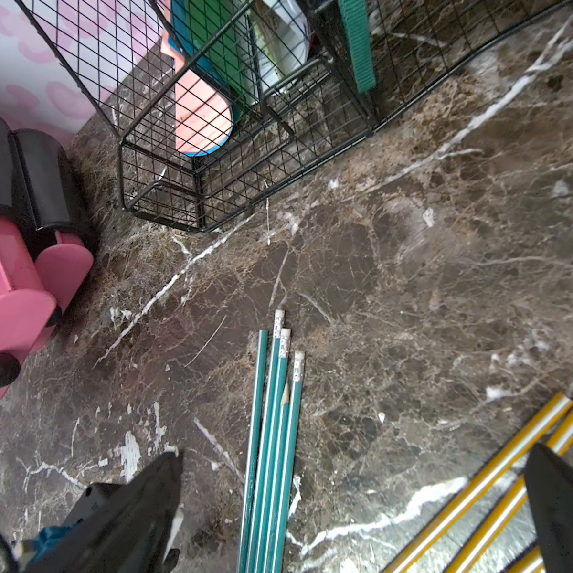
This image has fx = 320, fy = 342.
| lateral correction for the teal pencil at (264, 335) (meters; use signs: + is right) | -0.061 |
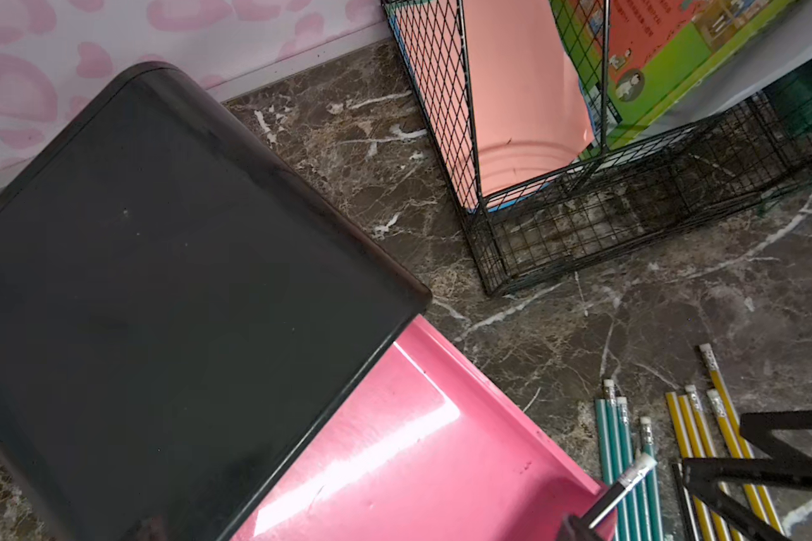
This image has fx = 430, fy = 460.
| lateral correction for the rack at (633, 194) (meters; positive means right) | 0.245 |
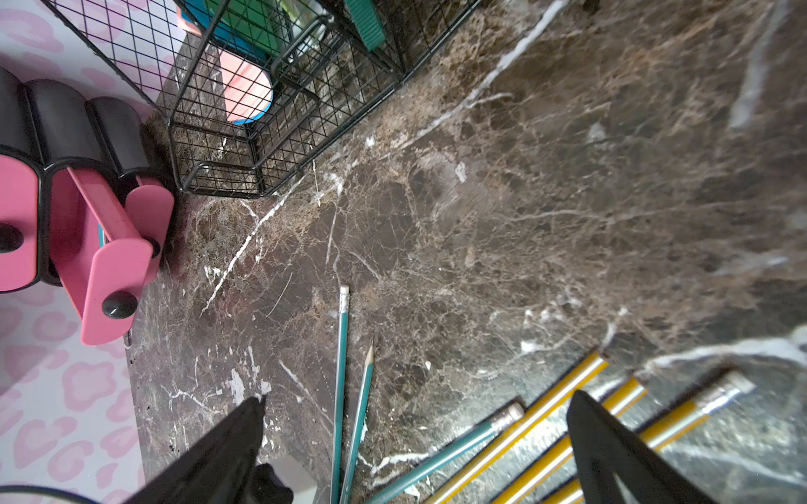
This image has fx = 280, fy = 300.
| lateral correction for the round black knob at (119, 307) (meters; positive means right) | -0.333 |
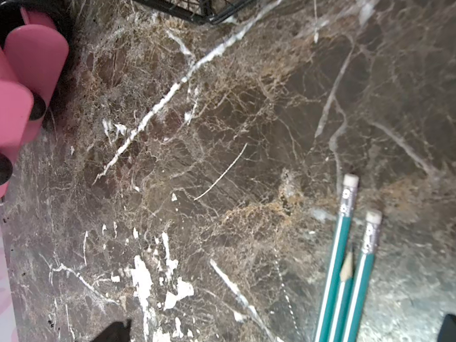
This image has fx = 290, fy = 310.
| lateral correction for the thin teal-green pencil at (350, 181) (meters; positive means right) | 0.036 |
